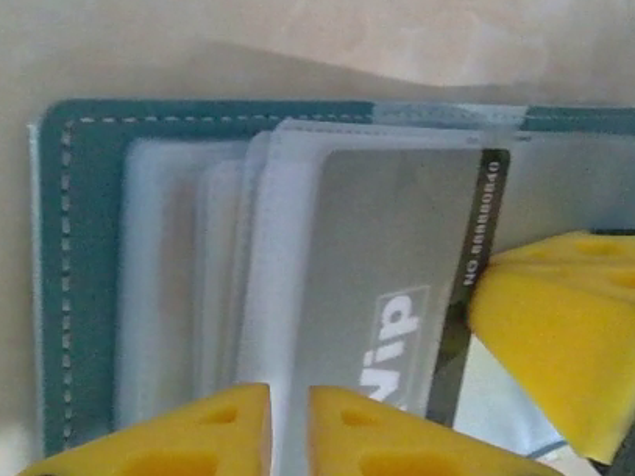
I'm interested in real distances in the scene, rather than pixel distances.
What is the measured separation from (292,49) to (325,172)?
0.022m

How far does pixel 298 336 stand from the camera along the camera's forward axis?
0.105m

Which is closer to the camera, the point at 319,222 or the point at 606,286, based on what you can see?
the point at 319,222

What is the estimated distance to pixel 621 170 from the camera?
0.541ft

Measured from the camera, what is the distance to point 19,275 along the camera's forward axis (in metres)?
0.087

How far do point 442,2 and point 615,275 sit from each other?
0.065 metres

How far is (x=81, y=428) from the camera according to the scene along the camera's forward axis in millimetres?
97

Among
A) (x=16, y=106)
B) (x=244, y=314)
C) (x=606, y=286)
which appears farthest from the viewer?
(x=606, y=286)

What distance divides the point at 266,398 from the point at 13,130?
50 millimetres

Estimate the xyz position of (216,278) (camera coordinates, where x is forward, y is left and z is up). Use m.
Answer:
(0.094, 0.016, -0.006)

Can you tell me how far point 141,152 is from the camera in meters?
0.085

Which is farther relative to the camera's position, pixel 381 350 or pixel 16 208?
pixel 381 350

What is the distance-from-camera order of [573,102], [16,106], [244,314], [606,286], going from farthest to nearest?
[573,102] → [606,286] → [244,314] → [16,106]

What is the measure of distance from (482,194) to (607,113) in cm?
6.1

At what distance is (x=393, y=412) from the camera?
0.272 feet

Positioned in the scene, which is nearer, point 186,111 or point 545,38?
point 186,111

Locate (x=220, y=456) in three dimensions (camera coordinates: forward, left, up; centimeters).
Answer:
(7.1, 1.1, -2.5)

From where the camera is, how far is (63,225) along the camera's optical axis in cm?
8.5

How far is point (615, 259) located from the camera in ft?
0.448

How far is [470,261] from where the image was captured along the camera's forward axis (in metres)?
0.133

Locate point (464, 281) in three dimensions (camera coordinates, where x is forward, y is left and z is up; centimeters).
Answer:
(13.4, -3.1, -0.9)

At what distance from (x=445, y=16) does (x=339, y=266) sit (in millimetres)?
55

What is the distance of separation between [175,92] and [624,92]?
0.131 m
